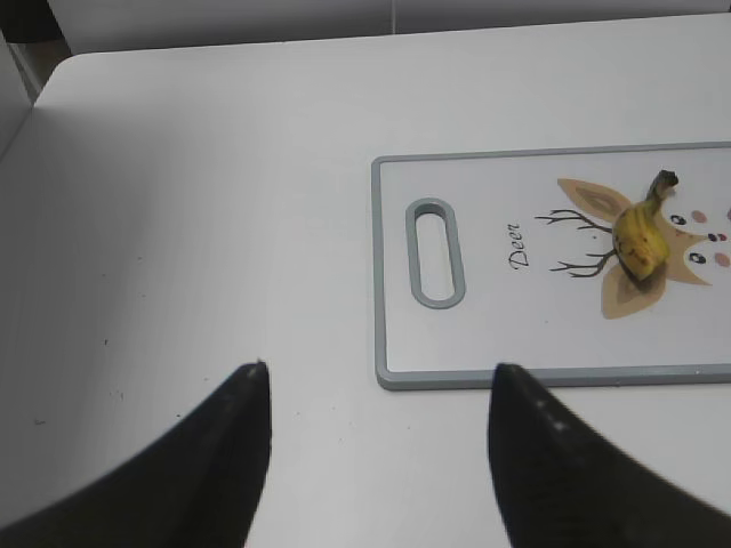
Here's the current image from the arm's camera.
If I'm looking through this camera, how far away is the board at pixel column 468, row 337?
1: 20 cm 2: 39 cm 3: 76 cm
2
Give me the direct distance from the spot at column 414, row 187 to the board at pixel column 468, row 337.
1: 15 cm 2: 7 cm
1
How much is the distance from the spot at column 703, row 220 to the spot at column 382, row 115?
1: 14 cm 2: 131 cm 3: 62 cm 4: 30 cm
4
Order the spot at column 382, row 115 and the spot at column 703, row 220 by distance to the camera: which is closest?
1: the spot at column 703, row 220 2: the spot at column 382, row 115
1
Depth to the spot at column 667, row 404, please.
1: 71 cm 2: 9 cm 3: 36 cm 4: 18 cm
3
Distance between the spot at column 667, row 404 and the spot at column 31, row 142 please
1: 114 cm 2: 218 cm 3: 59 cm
3
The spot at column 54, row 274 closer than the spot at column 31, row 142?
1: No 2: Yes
2
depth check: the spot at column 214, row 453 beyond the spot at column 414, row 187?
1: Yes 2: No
2
